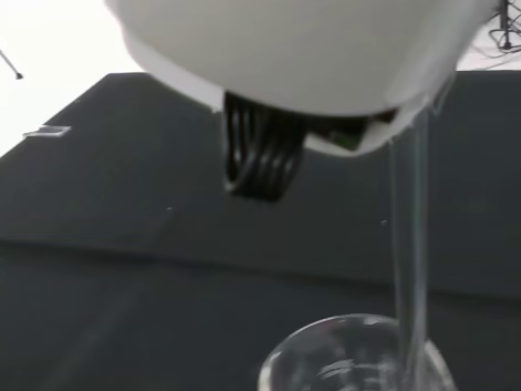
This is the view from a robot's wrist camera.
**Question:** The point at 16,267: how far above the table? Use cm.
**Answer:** approximately 0.0 centimetres

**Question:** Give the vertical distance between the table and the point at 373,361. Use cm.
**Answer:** approximately 7.5 centimetres

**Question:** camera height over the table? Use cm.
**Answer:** approximately 28.3 centimetres

